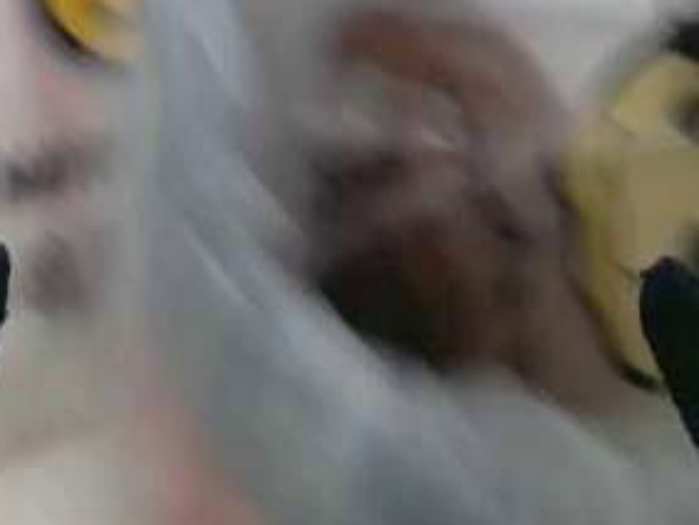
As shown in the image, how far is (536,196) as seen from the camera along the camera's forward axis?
1.029 feet

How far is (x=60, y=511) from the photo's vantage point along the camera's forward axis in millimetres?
459

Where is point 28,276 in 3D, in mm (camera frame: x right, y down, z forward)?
(-167, 5, 404)

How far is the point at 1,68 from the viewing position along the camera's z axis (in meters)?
0.38

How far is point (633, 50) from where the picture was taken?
0.31 m

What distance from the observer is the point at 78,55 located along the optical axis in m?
0.40

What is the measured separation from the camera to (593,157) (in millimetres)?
306

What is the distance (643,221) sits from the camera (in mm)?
296

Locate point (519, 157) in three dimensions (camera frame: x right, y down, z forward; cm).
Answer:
(6.4, -3.0, 31.5)

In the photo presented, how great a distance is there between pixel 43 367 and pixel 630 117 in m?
0.30

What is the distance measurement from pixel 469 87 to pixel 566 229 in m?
0.05

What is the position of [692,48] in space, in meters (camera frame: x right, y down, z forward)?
(0.119, -0.056, 0.296)

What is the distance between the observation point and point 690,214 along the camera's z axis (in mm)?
290

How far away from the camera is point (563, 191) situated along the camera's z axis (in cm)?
31.1
